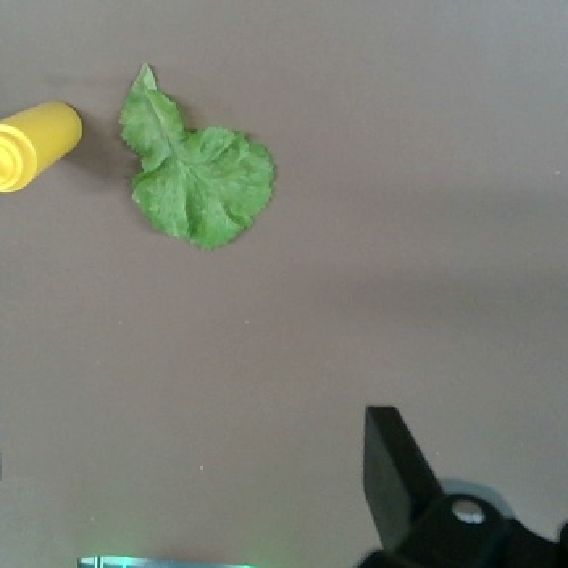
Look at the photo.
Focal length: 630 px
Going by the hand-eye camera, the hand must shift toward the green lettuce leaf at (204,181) up.
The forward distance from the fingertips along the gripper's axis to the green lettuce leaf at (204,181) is 39.5 cm.
